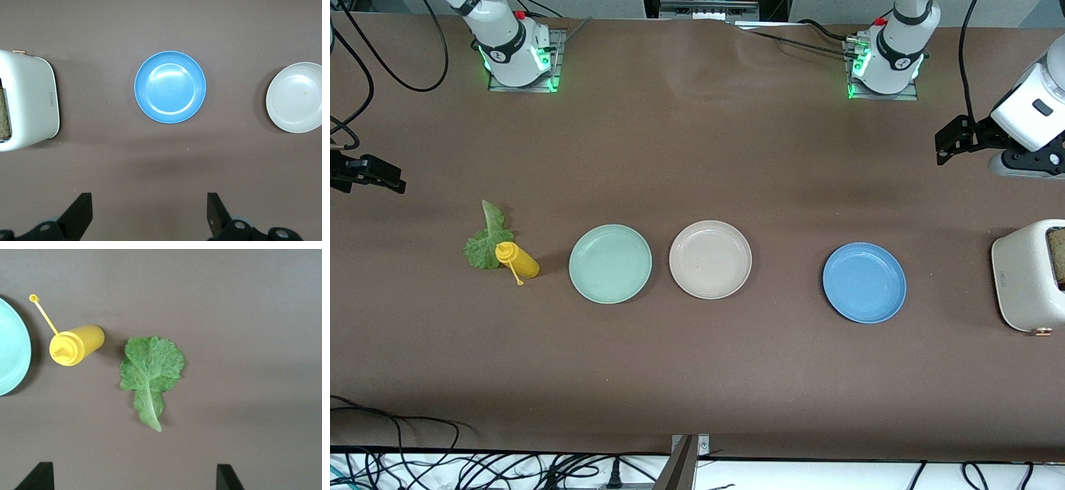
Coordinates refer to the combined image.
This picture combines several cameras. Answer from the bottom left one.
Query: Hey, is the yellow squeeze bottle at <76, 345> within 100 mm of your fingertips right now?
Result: No.
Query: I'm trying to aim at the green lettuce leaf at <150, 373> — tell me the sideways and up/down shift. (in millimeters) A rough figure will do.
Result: Right by 5 mm, up by 15 mm.
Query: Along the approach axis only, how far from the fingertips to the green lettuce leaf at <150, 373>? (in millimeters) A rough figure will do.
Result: 336 mm.
